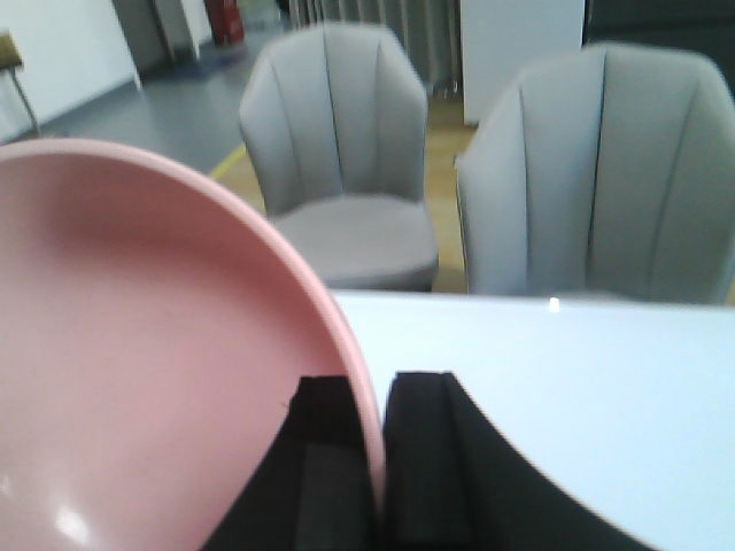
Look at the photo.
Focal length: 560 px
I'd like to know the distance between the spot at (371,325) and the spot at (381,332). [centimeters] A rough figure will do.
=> Roughly 2cm in a straight line.
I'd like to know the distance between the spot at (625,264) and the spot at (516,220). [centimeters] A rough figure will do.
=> Roughly 22cm in a straight line.
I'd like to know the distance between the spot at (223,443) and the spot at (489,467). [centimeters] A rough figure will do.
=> Roughly 9cm in a straight line.
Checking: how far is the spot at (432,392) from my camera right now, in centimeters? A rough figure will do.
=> Roughly 10cm.
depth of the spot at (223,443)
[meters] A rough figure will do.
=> 0.15m.
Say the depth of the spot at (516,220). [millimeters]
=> Looks like 1083mm.
